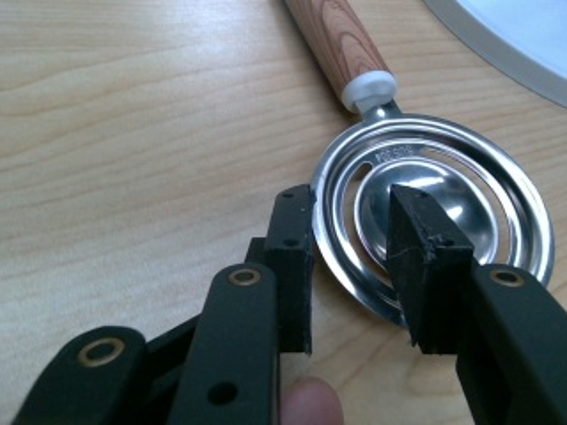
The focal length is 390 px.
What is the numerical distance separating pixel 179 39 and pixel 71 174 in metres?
0.066

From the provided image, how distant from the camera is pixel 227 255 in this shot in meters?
0.108

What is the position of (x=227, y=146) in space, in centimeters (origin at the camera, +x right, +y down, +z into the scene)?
(-1.8, -2.1, 12.6)

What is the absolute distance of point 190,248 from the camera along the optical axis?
0.107m

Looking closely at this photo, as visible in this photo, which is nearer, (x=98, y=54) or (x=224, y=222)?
(x=224, y=222)

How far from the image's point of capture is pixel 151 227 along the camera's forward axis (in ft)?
0.354

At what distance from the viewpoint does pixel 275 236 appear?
78 millimetres

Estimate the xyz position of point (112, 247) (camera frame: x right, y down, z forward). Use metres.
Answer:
(-0.044, 0.009, 0.104)

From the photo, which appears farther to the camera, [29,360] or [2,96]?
[2,96]

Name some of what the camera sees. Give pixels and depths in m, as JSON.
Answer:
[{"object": "wooden handle", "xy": [337, 34], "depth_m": 0.132}]

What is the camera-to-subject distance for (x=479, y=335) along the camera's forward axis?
0.219 ft

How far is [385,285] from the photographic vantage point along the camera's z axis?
0.321ft

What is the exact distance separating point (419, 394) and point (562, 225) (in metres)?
0.091

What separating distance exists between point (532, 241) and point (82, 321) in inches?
4.70

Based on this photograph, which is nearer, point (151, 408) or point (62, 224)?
point (151, 408)

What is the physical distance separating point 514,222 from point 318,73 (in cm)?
8.9

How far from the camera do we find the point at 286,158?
128 mm

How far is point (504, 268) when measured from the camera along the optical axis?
69 mm
